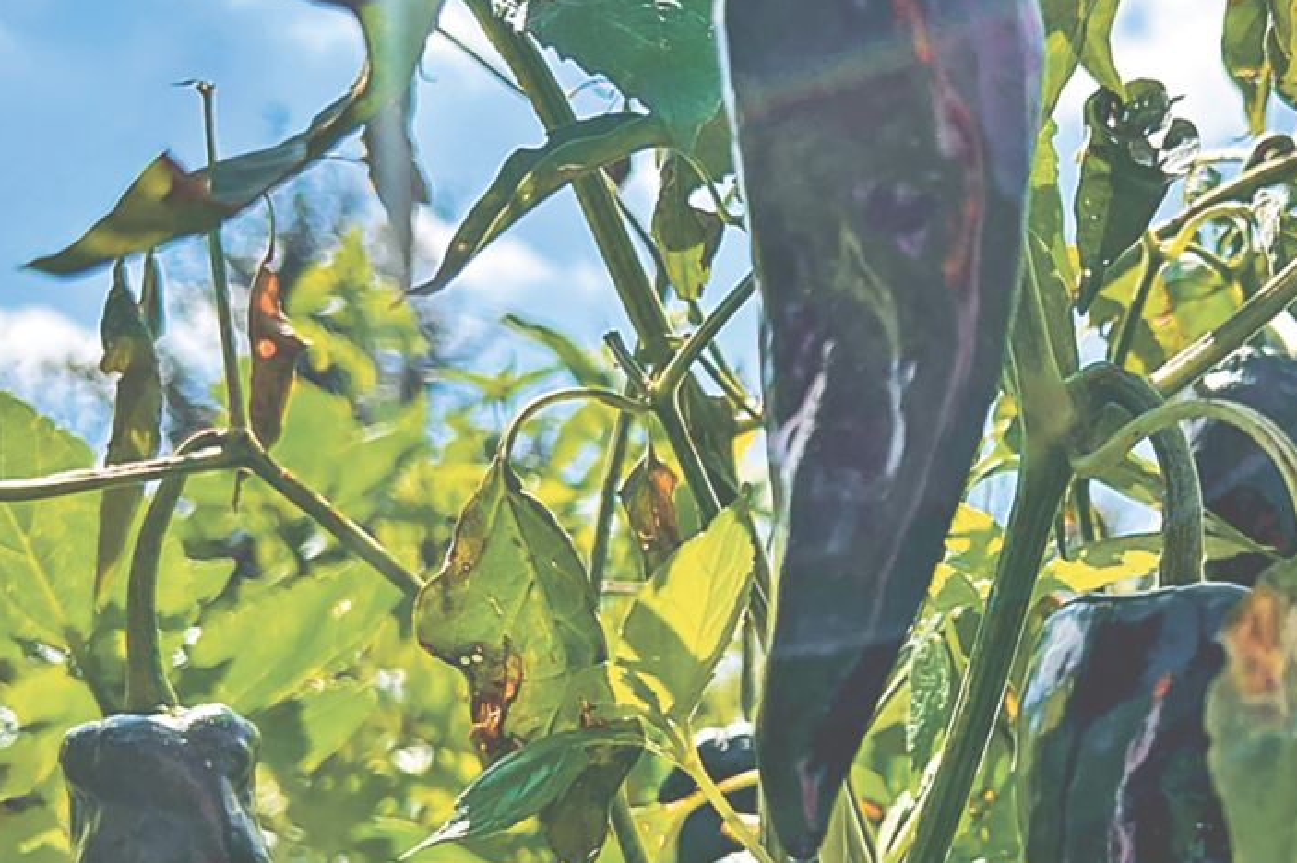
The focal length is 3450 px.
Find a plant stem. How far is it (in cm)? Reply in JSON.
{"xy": [222, 283], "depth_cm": 75.2}
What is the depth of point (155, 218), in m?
0.532
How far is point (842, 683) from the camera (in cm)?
52.5
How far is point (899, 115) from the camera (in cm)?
51.7
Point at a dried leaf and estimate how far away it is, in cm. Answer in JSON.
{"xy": [268, 354], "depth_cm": 75.6}
